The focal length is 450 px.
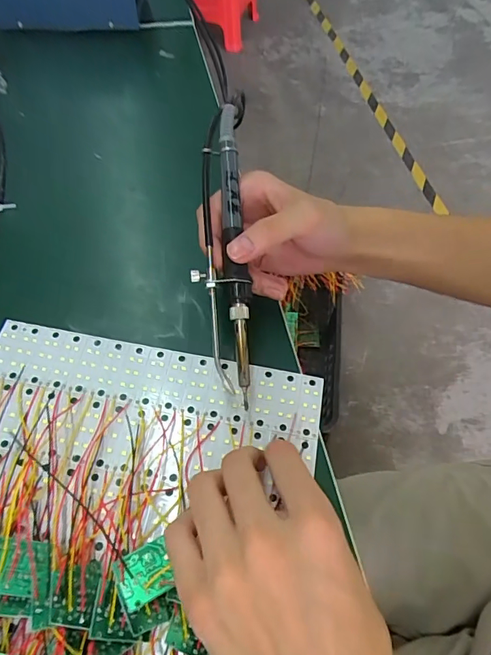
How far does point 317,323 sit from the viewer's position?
1175 millimetres

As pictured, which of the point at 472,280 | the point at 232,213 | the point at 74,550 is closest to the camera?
the point at 74,550

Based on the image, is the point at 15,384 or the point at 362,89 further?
the point at 362,89

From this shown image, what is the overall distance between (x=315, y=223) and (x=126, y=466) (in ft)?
0.663

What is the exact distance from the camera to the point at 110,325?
0.337m

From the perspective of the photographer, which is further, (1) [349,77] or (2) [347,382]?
(1) [349,77]

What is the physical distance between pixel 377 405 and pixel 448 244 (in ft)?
2.644

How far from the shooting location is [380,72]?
1.986 meters

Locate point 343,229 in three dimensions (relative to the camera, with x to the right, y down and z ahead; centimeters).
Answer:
(7.1, -7.1, 32.7)

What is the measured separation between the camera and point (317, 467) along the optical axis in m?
0.290

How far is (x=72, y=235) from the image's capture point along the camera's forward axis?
0.390 m

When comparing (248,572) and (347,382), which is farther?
(347,382)

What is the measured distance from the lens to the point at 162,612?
0.230 metres

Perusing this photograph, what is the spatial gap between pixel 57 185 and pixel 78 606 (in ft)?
1.146

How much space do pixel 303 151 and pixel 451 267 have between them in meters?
1.383

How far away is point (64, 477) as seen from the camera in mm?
280

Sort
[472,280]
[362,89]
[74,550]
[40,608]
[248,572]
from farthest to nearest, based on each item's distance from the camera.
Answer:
1. [362,89]
2. [472,280]
3. [74,550]
4. [40,608]
5. [248,572]

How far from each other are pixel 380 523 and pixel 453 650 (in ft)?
0.337

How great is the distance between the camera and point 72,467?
0.284 metres

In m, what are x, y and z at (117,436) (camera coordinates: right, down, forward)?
(-0.084, 0.072, 0.294)

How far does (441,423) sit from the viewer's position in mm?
1084

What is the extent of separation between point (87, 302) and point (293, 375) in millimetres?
170

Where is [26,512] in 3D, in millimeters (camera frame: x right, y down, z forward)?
(-130, 110, 265)
